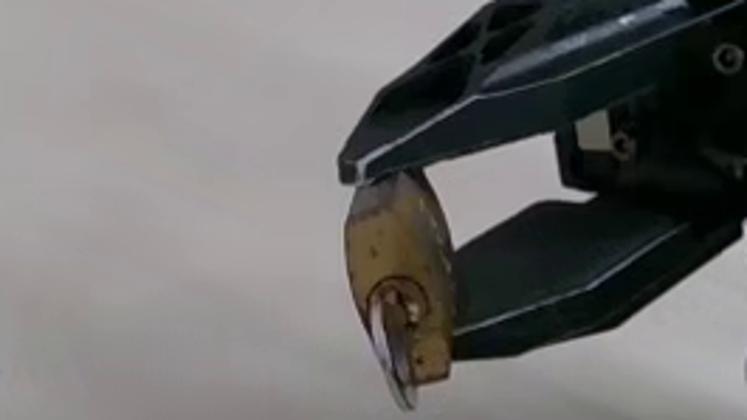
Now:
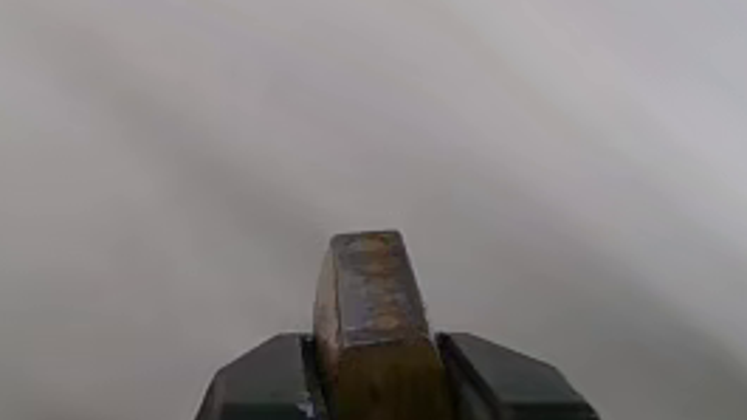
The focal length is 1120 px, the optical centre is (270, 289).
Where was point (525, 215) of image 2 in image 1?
hidden
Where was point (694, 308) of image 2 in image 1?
[550, 394]
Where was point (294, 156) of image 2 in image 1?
[274, 365]
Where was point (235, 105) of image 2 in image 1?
[239, 346]
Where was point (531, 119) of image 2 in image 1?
hidden
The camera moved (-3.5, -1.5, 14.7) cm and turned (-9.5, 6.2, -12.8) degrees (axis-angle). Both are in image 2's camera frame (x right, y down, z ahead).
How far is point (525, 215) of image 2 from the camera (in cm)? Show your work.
In image 1: hidden, so can't triangulate
Estimated depth ≈ 19.7 cm
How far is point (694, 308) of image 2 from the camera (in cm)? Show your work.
In image 1: (550, 394)
Lens distortion: small
Without the rotation = (550, 394) rotated by (9.5, -6.2, 12.8) degrees = (415, 254)
Shift in x = 415 - 694 = -279 px
Pixels from centre = 415 - 270 = 145 px
Depth = (focal length · move right - pixels from centre · move ahead) / shift = (1120 · (-3.5) - 145 · 14.7) / (-279) = (-3920 - 2131.5) / (-279) = -6051.5 / (-279) = 21.7 cm
